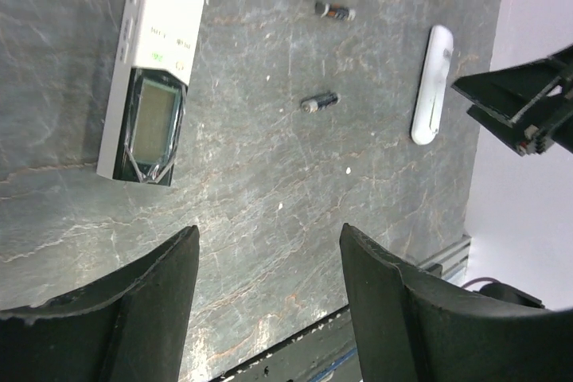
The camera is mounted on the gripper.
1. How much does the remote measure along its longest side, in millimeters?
143 millimeters.
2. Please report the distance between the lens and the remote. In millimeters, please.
410 millimeters.
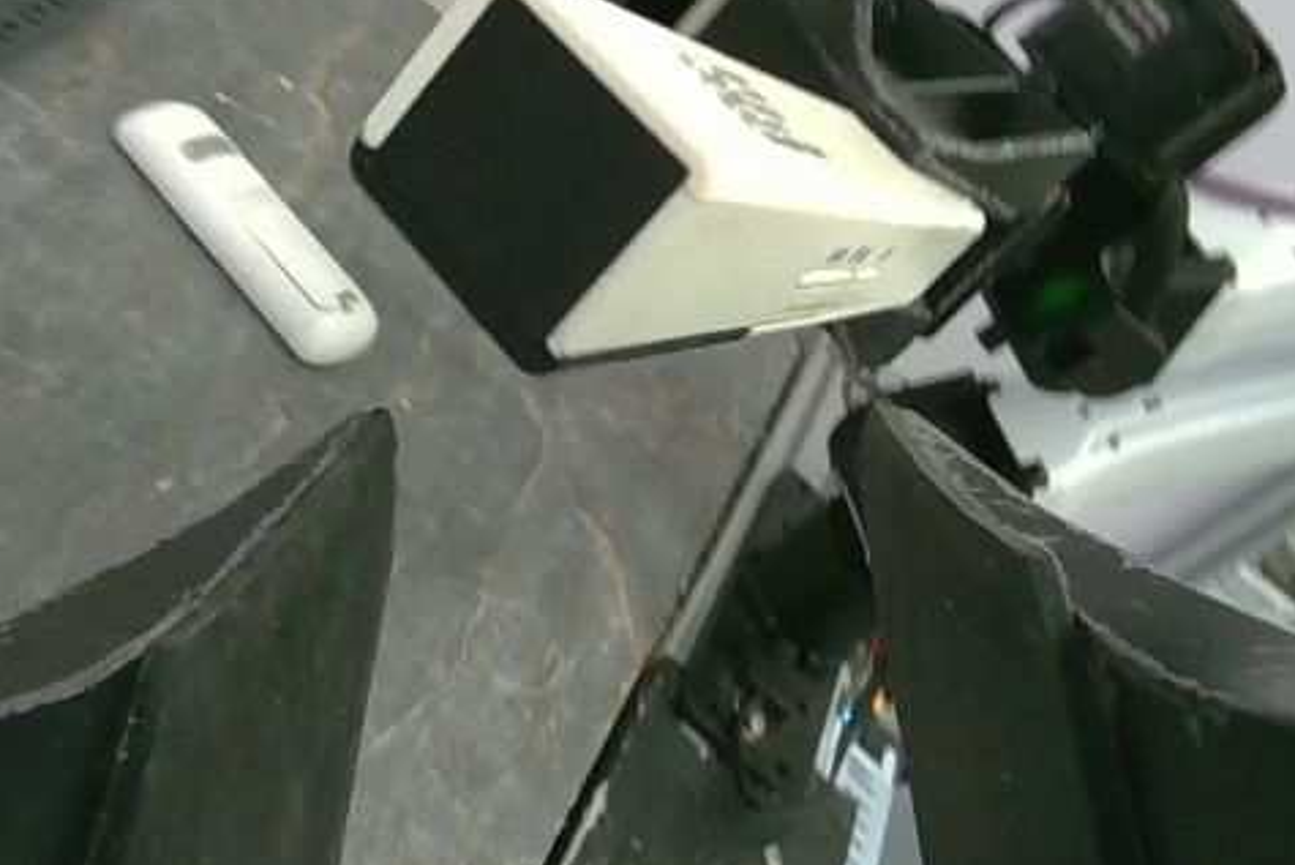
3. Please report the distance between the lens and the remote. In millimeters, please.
505 millimeters.
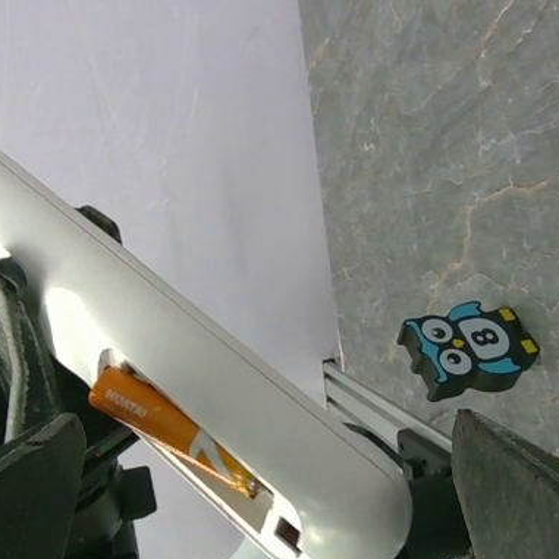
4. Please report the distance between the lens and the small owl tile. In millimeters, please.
357 millimeters.
